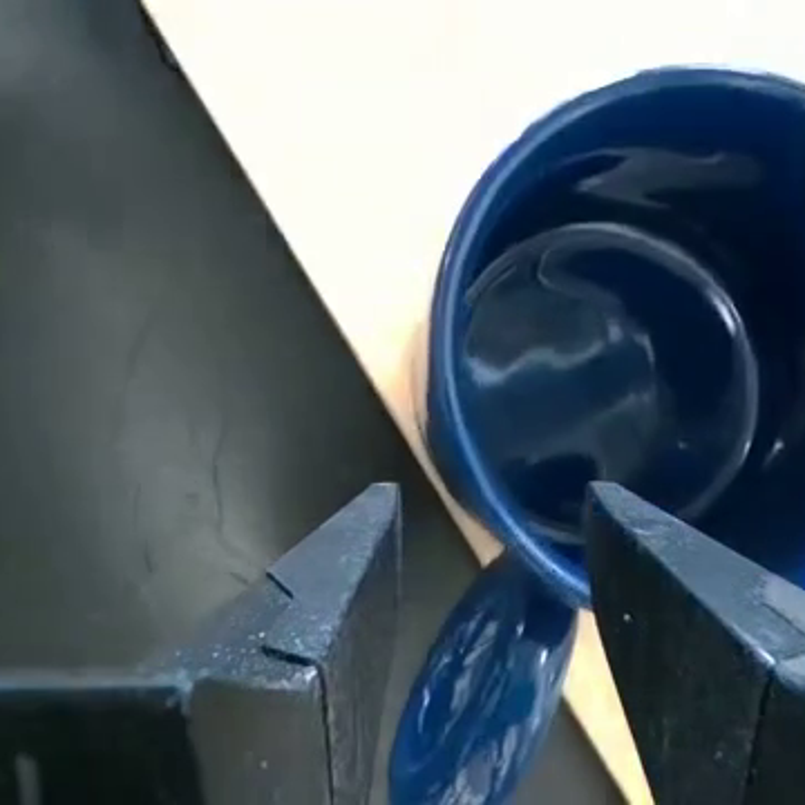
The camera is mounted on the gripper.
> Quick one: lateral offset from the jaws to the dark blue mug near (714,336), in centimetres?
6.4 cm to the right
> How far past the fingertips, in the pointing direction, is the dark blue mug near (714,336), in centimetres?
approximately 9.8 cm
